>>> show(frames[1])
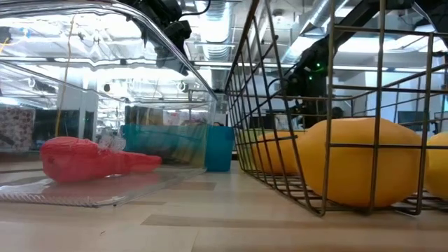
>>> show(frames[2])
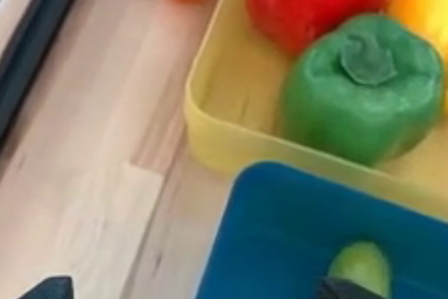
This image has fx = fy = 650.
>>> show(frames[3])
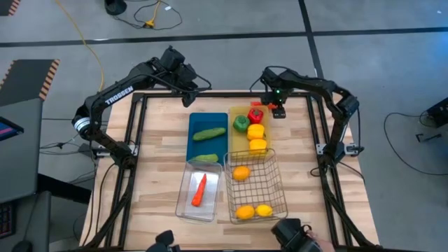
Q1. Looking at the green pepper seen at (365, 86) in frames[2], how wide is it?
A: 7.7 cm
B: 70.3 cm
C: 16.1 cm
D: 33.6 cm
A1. A

